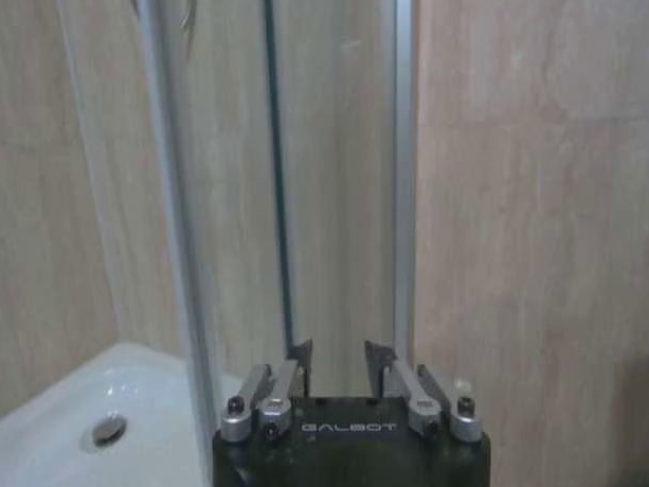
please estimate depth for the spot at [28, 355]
Estimated at 63.9 cm.
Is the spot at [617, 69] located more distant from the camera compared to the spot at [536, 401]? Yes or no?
no
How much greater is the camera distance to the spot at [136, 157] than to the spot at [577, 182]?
Something like 18.4 cm.
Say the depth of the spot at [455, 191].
About 57.8 cm.
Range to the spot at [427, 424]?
12.6 cm, roughly.
